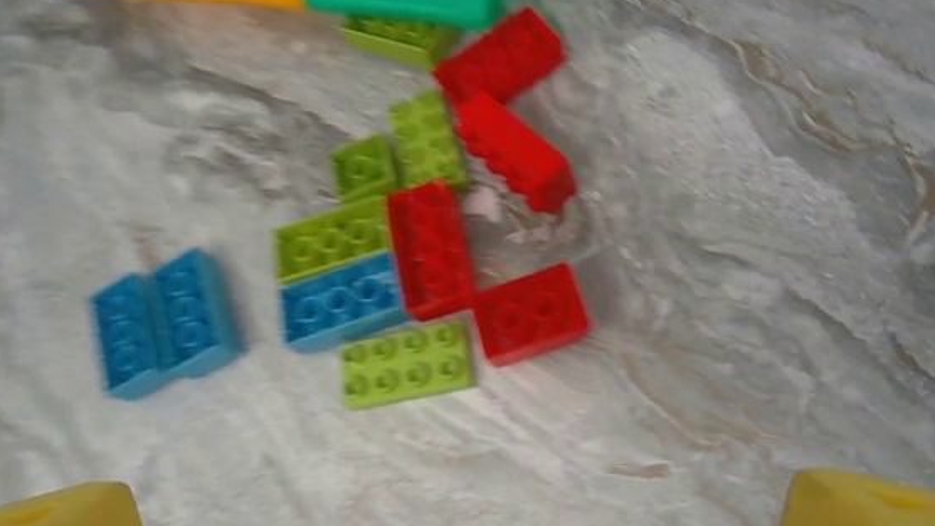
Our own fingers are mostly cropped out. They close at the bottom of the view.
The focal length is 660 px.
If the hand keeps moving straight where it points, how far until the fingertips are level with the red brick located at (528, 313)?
18 centimeters

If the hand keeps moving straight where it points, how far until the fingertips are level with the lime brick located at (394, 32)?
33 centimeters

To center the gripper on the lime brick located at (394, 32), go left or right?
left

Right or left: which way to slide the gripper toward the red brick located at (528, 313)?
right

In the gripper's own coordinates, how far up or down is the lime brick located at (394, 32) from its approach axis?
up 3 centimeters

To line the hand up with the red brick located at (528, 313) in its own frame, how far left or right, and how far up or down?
right 3 centimeters, down 7 centimeters

